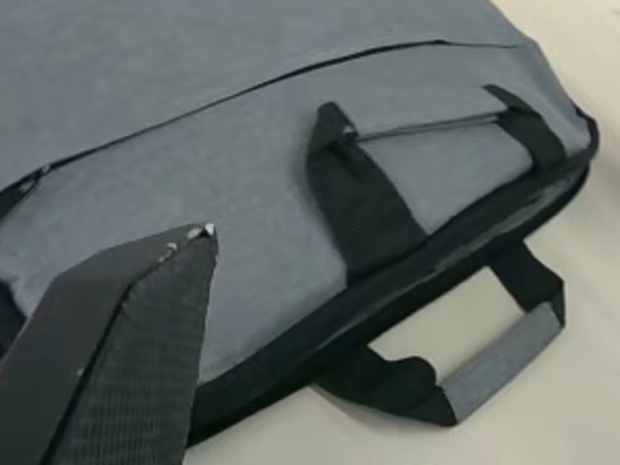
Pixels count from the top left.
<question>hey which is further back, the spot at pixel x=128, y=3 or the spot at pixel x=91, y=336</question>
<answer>The spot at pixel x=128, y=3.</answer>
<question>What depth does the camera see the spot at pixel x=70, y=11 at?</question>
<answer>32.1 centimetres.</answer>
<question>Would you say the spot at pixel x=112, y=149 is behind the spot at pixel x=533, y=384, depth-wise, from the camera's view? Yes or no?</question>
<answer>No.</answer>
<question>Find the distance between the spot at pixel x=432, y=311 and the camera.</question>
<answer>37.4 centimetres.</answer>
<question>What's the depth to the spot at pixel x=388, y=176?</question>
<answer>33.4 centimetres.</answer>
